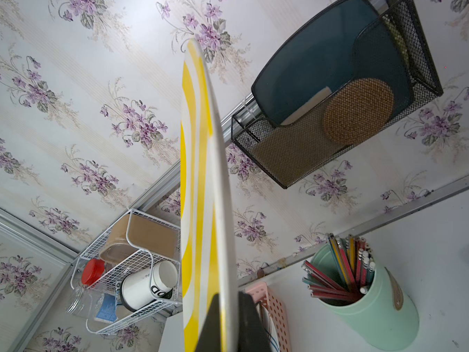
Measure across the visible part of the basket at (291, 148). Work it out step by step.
Real size ≈ 19.1 cm
Edges: (299, 29), (365, 139)
Size in pixels = √((365 - 299)² + (139 - 29)²) = 128 px
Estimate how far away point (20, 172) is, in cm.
60.6
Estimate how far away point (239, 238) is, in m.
0.671
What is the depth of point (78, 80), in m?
0.464
